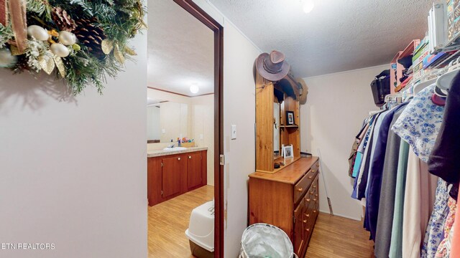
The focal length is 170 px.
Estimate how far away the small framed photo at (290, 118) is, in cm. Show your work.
Opposite edges: (289, 110), (290, 125)
Physical size ≈ 22.5 cm
Size in pixels = √((290 − 289)² + (125 − 110)²) = 15 px
Distance = focal length × physical size / size in pixels = 170 × 22.5 / 15 = 255.0 cm
